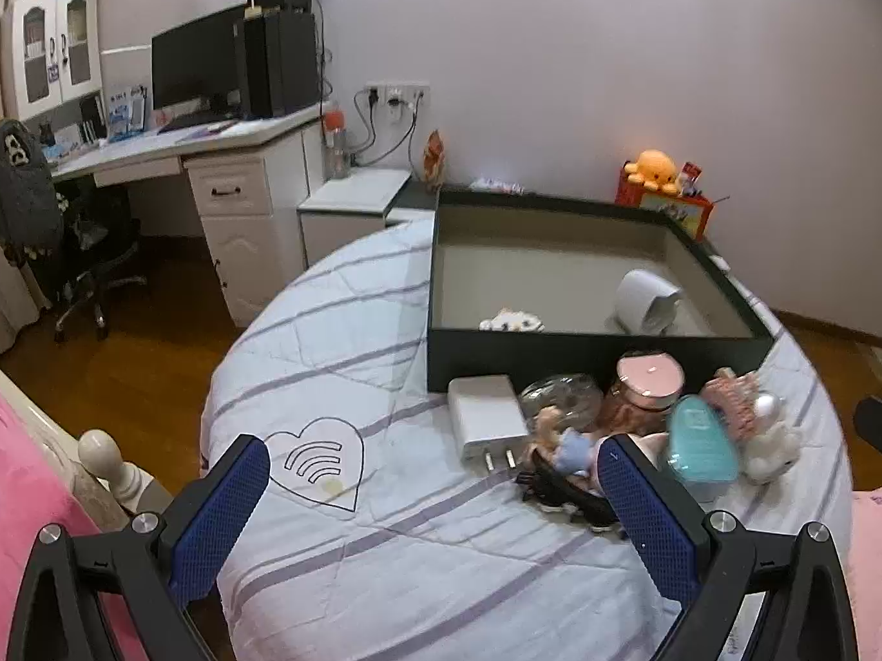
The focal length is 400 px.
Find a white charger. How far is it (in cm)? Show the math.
Location: (488, 417)
Endpoints: (453, 429), (522, 415)
Apparent size = √((522 - 453)² + (429 - 415)²) = 70 px
Physical size ≈ 4.1 cm
Depth = focal length × physical size / apparent size = 400 × 4.1 / 70 = 23.4 cm
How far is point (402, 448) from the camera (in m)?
0.228
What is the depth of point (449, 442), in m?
0.233
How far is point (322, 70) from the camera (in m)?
1.246
